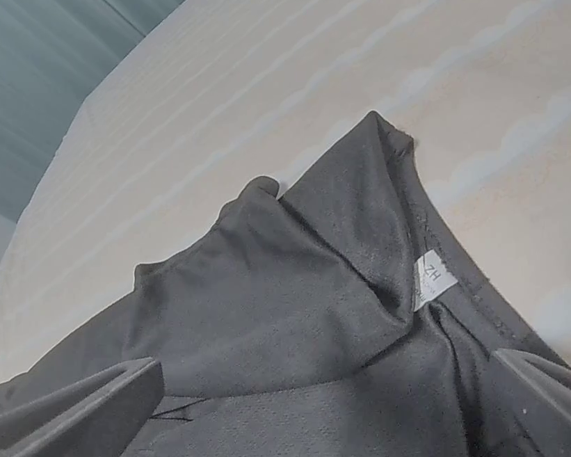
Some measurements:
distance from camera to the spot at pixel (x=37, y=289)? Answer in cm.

The depth is 49.7 cm.

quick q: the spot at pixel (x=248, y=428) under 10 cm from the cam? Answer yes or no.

No

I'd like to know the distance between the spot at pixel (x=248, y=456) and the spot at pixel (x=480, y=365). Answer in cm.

That's roughly 10.1 cm.

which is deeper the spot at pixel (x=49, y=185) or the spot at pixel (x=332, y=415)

That would be the spot at pixel (x=49, y=185).

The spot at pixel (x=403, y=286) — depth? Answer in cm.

It's roughly 14.1 cm from the lens.

